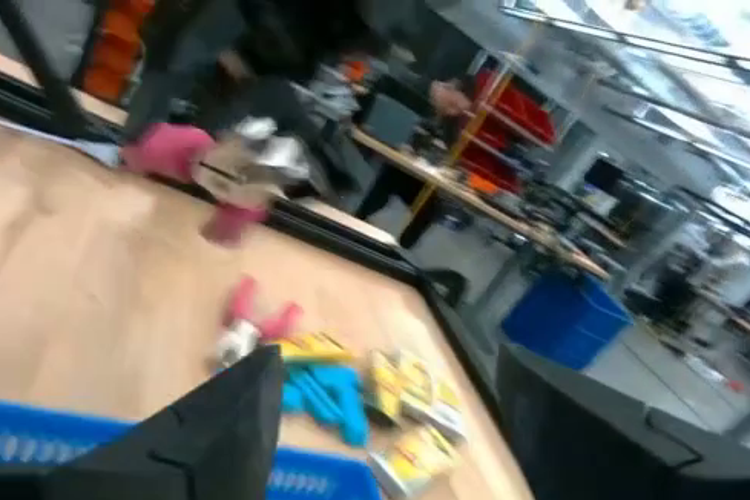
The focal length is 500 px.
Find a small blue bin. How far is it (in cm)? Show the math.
Location: (565, 321)
Opposite edges: (532, 286), (596, 355)
Apparent size = √((596 − 532)² + (355 − 286)²) = 94 px
True size ≈ 61.4 cm
Distance from the camera = focal length × true size ÷ apparent size = 500 × 61.4 ÷ 94 = 326.6 cm
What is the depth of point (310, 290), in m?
0.587
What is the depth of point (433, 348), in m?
0.634
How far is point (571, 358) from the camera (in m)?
3.314
